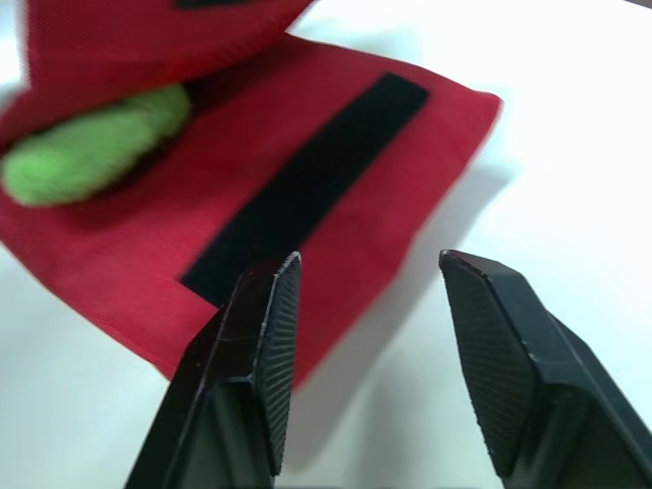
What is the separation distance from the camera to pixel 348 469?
13.1cm

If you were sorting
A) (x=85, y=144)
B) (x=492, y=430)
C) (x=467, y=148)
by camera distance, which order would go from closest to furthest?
(x=492, y=430) < (x=85, y=144) < (x=467, y=148)

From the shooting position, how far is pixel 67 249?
133 millimetres

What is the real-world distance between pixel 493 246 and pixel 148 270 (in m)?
0.15

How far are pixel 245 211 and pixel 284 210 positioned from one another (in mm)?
14

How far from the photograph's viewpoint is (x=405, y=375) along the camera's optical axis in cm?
14.8

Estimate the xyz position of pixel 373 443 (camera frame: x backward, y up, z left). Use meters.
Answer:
(-0.136, -0.069, -0.016)

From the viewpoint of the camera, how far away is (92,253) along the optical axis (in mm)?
132

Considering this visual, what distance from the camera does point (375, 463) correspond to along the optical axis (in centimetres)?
13.2

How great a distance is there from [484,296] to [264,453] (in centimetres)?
4.8

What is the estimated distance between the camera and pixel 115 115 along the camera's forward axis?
132mm

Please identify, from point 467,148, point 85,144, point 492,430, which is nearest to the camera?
point 492,430

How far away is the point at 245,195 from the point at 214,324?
0.268 ft

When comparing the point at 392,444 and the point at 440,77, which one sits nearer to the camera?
the point at 392,444

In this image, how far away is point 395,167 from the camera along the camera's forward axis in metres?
0.16

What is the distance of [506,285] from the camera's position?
0.236 ft

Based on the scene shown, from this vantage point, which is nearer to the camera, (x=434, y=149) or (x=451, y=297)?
(x=451, y=297)

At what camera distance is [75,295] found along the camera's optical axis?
126 mm

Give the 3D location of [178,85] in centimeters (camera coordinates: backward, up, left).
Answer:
(-15.2, 6.1, 5.8)

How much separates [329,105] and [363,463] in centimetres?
13.8

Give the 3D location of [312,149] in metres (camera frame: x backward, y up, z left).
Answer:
(-0.153, 0.037, 0.006)

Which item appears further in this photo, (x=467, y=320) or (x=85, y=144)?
(x=85, y=144)
